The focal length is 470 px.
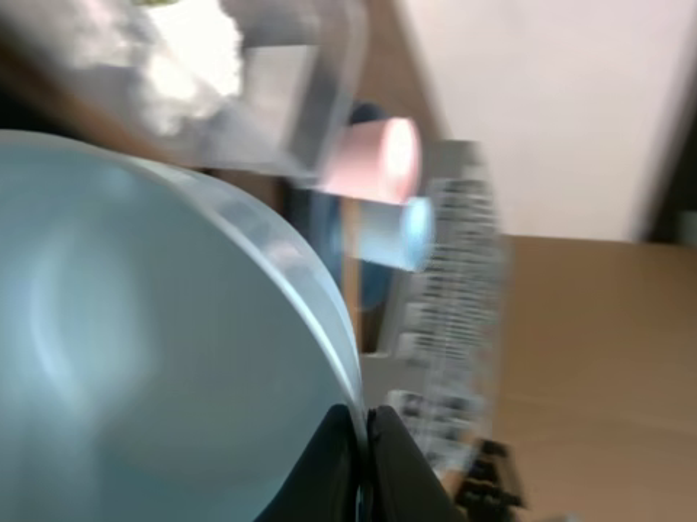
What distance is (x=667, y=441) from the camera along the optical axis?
3.210 feet

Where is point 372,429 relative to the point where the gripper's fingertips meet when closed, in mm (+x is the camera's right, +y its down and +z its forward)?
(3, -5, -15)

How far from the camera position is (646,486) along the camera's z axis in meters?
0.965

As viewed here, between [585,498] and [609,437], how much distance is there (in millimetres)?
139

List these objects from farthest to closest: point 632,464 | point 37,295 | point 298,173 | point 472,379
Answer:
point 632,464, point 472,379, point 298,173, point 37,295

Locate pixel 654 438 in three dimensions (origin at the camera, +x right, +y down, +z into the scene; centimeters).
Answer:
(65.3, 38.0, 98.7)

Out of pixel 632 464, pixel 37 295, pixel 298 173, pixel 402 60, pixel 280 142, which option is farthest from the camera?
pixel 632 464

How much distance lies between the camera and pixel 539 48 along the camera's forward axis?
0.640 metres

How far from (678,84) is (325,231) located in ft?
1.825

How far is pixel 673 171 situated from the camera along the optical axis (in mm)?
869

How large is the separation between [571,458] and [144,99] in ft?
3.660

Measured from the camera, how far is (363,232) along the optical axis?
1.552 ft

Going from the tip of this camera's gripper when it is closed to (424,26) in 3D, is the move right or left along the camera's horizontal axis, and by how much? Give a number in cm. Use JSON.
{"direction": "right", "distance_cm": 10.5}

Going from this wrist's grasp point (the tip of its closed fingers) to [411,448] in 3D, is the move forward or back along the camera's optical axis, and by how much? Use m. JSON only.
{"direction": "back", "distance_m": 0.023}

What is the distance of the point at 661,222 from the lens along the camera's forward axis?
41.51 inches

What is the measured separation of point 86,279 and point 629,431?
1.171 meters

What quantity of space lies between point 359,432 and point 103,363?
92 millimetres

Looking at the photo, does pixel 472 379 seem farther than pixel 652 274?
No

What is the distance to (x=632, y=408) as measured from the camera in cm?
101.9

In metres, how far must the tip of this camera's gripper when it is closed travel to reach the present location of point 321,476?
0.031

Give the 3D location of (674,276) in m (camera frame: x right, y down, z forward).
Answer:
(0.754, 0.035, 1.069)

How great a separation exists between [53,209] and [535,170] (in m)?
0.925

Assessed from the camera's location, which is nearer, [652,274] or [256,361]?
[256,361]

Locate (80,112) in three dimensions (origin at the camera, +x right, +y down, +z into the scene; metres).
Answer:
(-0.139, -0.077, 0.244)

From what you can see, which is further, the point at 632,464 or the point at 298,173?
the point at 632,464

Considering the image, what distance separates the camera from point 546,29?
607 mm

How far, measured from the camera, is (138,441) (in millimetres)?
139
